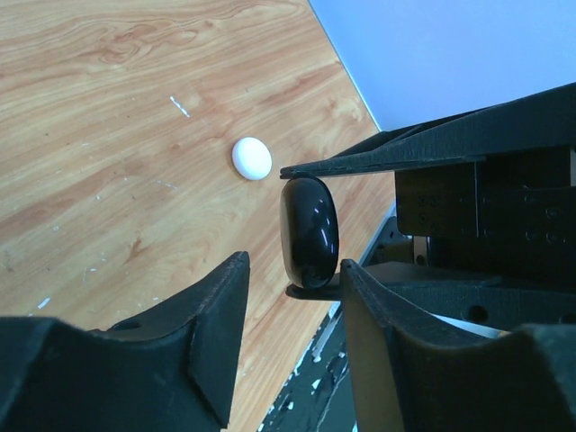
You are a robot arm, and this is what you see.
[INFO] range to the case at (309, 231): 13 cm
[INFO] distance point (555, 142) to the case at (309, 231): 10 cm
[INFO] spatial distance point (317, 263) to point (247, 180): 28 cm
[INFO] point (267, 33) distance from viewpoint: 50 cm
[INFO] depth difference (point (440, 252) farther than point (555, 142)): 7 cm
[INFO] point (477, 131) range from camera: 14 cm
